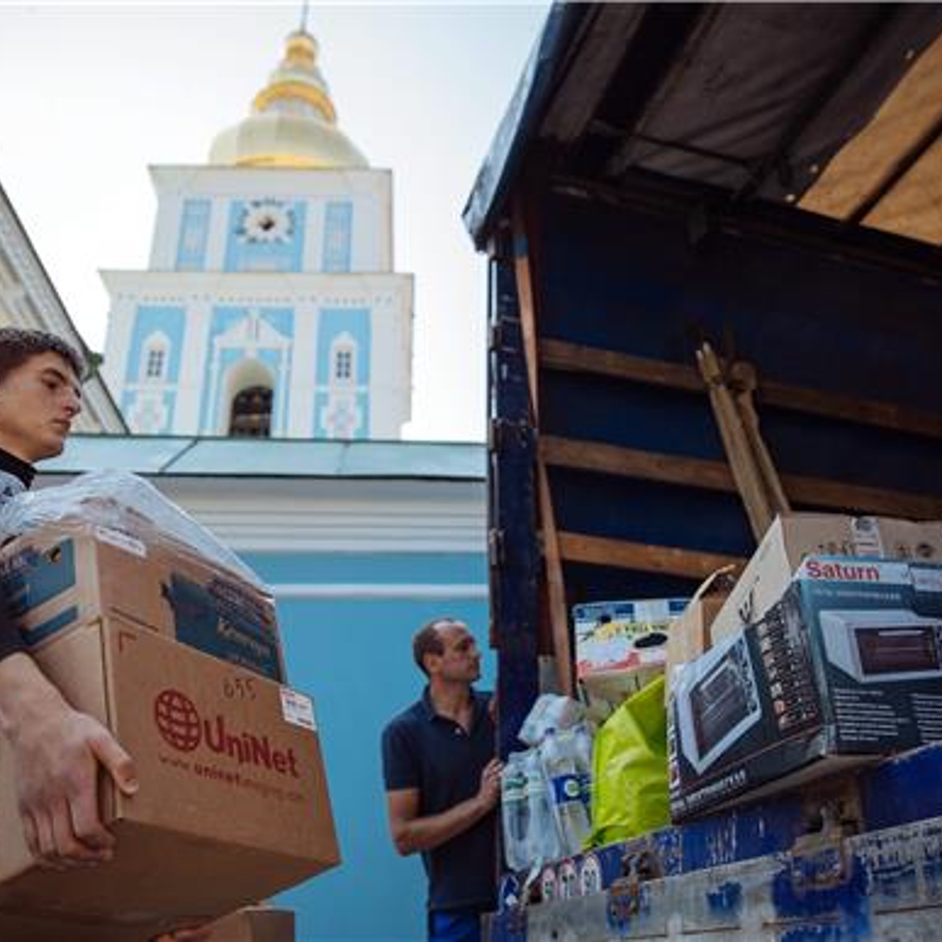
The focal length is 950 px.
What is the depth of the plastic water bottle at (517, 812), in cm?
302.3
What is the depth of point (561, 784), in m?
2.74
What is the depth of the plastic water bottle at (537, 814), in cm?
290.2
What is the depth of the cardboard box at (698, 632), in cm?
249.6
